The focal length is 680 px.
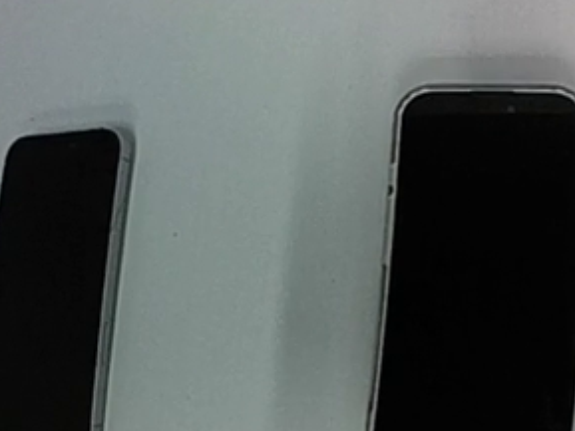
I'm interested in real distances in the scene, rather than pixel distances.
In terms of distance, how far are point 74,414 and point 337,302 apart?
0.398 feet

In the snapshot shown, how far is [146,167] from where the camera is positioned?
0.301m

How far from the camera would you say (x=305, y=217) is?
0.889 feet

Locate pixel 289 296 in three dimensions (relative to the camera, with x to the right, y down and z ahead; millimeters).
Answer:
(1, 32, 264)

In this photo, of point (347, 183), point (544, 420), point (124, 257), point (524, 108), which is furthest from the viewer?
point (124, 257)

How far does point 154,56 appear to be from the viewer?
0.317 m

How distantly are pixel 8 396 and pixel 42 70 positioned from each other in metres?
0.168

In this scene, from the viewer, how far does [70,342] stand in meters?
0.282

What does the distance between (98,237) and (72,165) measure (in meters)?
0.039

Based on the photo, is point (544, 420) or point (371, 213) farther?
point (371, 213)

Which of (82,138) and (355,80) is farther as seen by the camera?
(82,138)

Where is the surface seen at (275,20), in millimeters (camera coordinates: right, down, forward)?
(-5, -88, 301)

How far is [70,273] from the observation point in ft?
0.950

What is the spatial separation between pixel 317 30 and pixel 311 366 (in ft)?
0.470

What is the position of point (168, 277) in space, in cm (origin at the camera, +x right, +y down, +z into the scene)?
(-5.0, 2.6, 28.3)

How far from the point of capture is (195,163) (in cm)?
29.3

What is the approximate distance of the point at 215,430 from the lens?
0.259 m

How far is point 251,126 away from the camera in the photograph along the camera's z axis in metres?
0.290

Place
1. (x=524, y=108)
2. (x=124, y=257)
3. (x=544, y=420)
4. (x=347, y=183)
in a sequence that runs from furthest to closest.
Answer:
1. (x=124, y=257)
2. (x=347, y=183)
3. (x=524, y=108)
4. (x=544, y=420)

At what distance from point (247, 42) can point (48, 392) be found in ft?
0.588

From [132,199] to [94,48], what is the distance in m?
0.089

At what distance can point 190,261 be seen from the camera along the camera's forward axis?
0.924 ft

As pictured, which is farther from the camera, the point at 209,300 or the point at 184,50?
the point at 184,50
